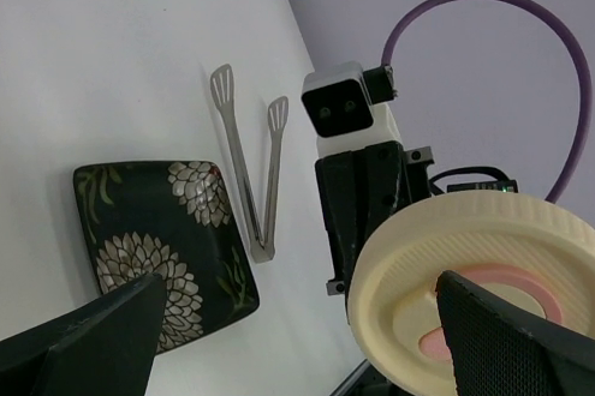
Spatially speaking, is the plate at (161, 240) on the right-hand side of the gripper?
Nope.
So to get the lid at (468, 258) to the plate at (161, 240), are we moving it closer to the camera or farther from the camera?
Farther.
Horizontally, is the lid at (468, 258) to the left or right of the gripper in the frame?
Right.
